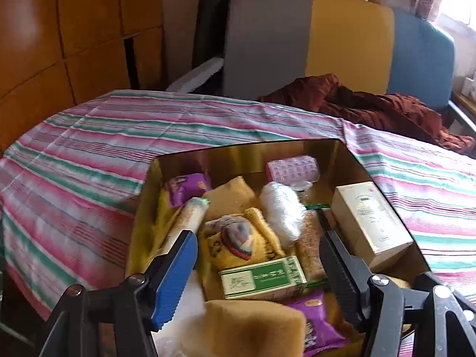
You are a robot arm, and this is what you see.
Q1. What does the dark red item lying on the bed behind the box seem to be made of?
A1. It seems to be made of soft fabric.

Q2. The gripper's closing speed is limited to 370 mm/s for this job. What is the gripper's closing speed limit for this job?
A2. The closing speed limit is 370 mm/s.

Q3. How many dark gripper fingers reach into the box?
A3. Two fingers

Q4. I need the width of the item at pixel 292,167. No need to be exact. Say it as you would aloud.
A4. three centimetres

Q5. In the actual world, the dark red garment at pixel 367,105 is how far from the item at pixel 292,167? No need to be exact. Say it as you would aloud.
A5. forty-two centimetres

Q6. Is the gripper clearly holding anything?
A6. No, its jaws are open over the box and nothing is clearly held between them.

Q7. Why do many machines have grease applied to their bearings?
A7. Grease reduces friction and wear between the moving parts.

